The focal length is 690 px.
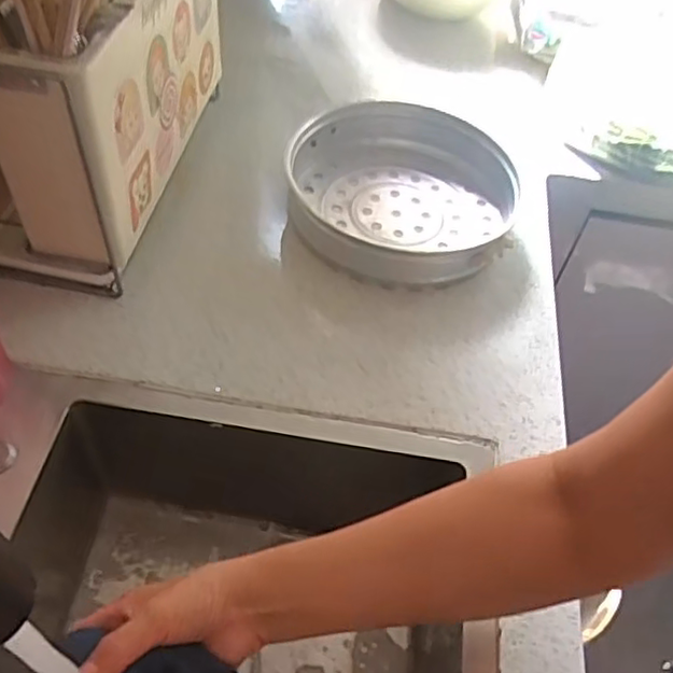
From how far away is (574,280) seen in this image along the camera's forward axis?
1899mm

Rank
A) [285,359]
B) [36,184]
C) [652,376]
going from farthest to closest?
[652,376] > [285,359] > [36,184]

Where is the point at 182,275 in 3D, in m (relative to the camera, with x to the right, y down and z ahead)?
(-0.162, -0.064, 0.725)

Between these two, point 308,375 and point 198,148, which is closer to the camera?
point 308,375

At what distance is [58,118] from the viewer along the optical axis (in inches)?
20.40

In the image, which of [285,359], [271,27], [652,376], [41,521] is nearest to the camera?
[285,359]

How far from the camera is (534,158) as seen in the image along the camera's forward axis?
107.2 centimetres

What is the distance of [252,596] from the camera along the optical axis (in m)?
0.41

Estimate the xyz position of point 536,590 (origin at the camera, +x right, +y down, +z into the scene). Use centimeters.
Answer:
(11.5, 14.5, 38.8)

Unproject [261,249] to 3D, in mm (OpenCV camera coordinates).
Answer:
(-86, -99, 787)

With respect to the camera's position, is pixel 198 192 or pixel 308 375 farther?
pixel 198 192

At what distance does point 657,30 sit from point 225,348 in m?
0.80

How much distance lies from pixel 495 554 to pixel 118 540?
464 mm

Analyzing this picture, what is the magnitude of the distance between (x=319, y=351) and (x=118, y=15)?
32.4 centimetres

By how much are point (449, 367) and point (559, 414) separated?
10.9 cm

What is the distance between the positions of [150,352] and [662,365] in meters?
1.79

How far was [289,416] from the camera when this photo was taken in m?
0.61

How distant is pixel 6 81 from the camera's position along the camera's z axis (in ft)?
1.64

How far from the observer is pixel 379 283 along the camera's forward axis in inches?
28.06

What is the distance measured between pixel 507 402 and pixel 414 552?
0.883 feet

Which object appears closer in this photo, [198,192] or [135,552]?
[135,552]

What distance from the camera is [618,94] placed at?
1056 millimetres

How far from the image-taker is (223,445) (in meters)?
0.63
